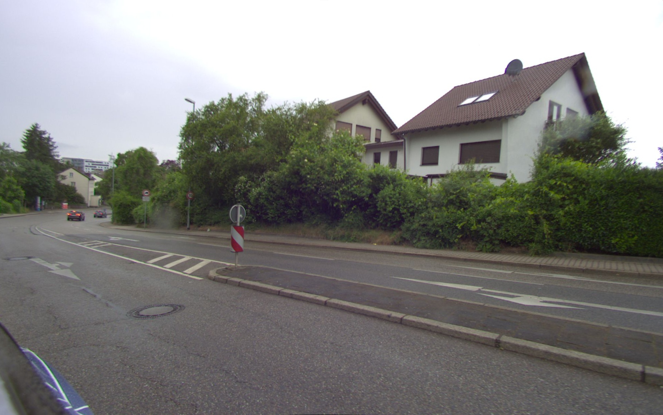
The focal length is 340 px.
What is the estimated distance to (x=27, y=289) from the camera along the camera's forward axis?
22.2 feet

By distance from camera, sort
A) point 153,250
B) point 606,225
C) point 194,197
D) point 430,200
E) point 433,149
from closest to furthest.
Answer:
point 606,225
point 153,250
point 430,200
point 433,149
point 194,197

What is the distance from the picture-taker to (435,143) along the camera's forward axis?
25.1 m

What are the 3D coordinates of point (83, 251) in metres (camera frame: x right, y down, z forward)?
(-9.52, 1.73, 13.48)

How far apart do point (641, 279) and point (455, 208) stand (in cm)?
630

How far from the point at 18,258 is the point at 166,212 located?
19908 millimetres

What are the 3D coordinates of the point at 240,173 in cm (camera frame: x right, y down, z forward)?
(-571, -211, 2277)

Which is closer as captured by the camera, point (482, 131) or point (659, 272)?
point (659, 272)

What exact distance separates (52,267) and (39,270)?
0.52 meters

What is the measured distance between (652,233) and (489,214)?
14.7ft

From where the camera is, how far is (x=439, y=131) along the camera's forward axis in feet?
81.5

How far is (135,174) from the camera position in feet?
158

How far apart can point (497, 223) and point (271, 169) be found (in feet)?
45.0

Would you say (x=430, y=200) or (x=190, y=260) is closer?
(x=190, y=260)

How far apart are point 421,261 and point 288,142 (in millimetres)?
11725

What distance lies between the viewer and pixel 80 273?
8.63 meters

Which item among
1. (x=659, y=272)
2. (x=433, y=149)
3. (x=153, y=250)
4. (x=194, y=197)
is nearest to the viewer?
(x=659, y=272)

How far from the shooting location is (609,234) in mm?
10664

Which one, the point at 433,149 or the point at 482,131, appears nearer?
the point at 482,131

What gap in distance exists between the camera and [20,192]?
6999cm

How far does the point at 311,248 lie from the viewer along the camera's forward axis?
15967 millimetres

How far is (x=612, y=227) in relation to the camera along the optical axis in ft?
34.7

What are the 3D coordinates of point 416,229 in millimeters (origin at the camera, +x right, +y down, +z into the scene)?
(3883, 959, 14788)
